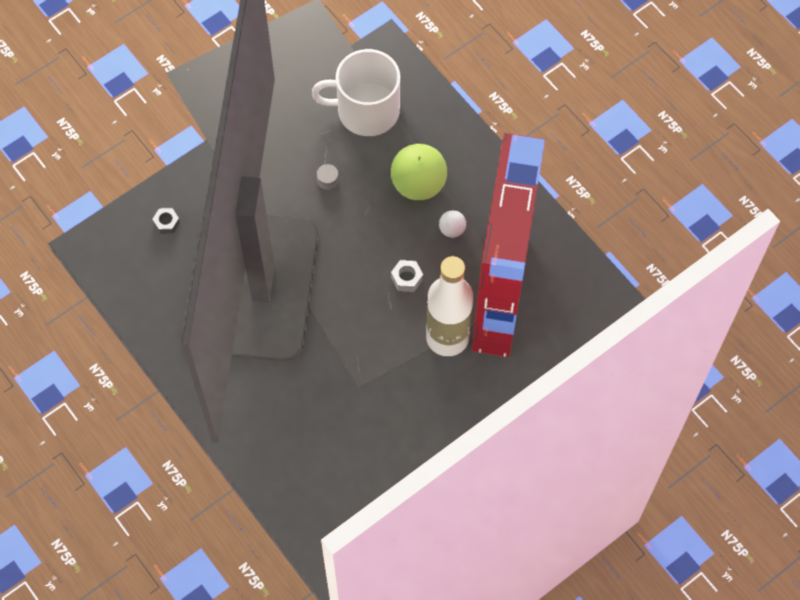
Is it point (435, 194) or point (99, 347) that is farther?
point (99, 347)

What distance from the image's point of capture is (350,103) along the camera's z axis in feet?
7.908

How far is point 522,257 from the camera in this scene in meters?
2.079

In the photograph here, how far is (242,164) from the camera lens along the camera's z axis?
2.151m

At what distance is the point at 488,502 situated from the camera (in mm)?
2086

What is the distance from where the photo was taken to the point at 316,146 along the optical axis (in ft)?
8.123

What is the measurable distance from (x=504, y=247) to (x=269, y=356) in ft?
1.385

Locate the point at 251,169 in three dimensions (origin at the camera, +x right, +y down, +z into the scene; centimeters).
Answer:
(-19.8, -17.4, 224.0)

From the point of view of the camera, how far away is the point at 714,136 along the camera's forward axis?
338.6 cm

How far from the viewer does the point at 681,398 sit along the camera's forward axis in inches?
94.29

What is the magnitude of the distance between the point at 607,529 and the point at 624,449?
51.7 cm

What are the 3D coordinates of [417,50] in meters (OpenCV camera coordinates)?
(0.026, -0.377, 2.543)

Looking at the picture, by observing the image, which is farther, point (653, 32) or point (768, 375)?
point (653, 32)

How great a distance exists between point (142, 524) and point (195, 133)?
81.3cm

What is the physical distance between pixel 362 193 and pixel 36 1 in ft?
4.465

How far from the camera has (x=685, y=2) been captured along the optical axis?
351.4 cm

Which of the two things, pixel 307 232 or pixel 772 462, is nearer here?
pixel 307 232
